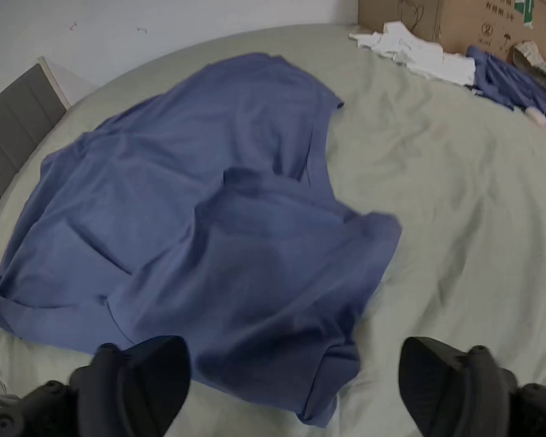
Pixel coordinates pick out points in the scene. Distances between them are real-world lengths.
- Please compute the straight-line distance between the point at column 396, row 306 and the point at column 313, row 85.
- 32.3 centimeters
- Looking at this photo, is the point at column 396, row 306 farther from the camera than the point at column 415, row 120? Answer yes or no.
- no
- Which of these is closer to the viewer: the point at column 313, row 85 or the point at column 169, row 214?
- the point at column 169, row 214
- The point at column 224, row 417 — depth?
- 11.1 centimeters
